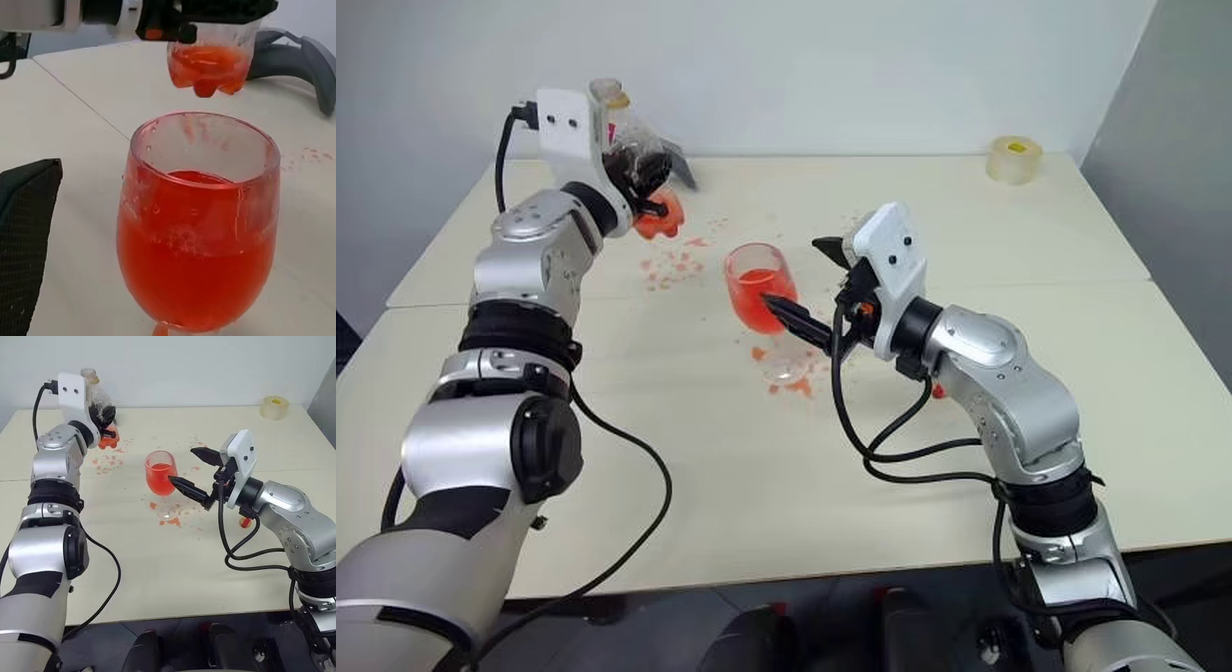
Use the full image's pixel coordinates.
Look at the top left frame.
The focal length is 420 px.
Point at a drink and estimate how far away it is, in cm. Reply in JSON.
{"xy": [197, 265], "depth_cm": 15.3}
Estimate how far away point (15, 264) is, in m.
0.073
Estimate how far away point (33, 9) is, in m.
0.233
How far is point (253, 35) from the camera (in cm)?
30.1
